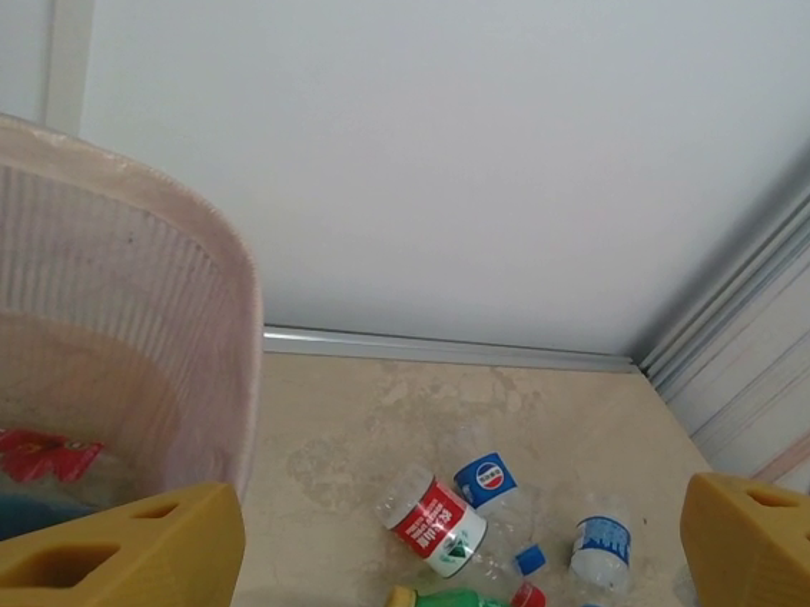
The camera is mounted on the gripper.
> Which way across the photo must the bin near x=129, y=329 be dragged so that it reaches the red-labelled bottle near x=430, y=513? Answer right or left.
right
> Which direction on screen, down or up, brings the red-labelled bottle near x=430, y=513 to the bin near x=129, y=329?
up
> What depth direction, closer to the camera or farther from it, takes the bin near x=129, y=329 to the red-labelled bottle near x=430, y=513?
farther
